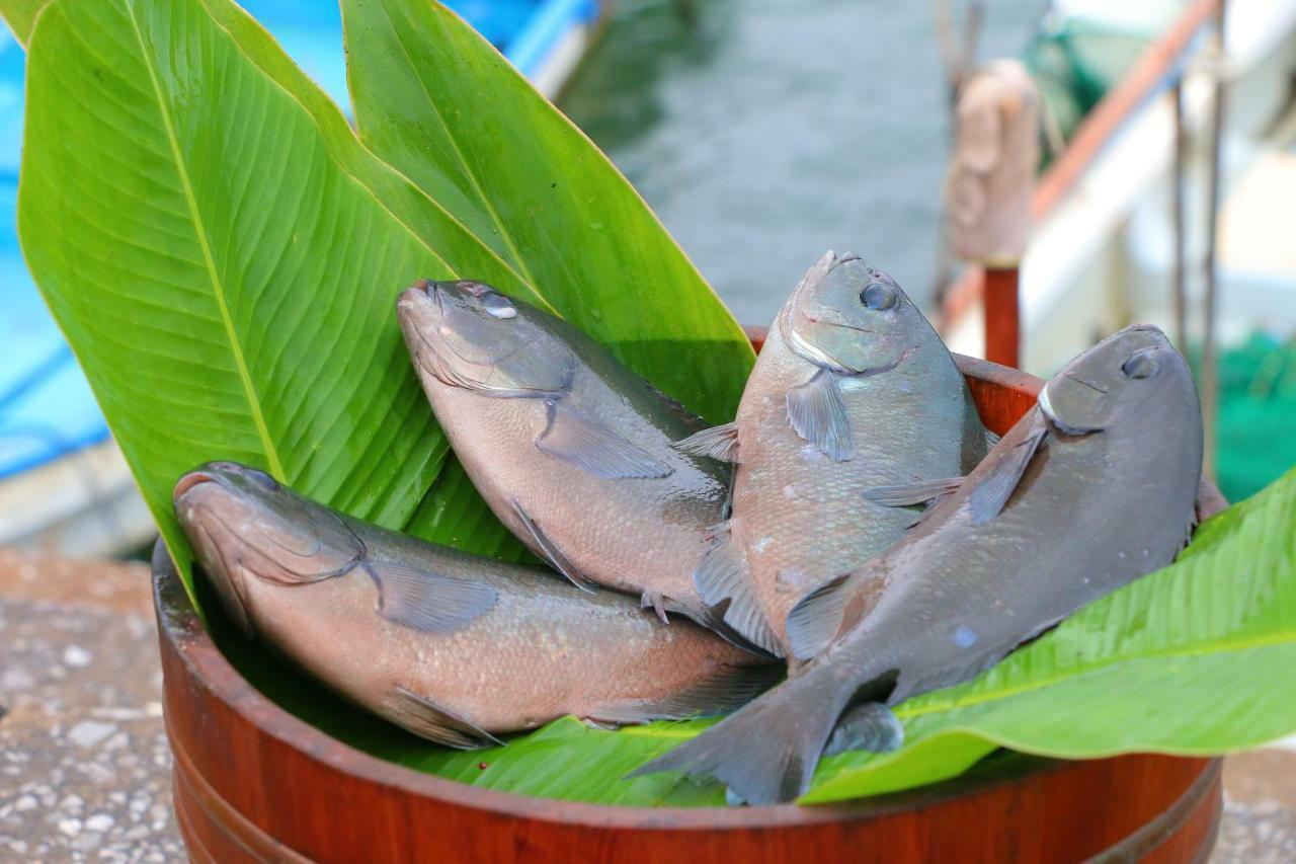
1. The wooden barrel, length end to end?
460 millimetres
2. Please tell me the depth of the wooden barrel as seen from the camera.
948 millimetres
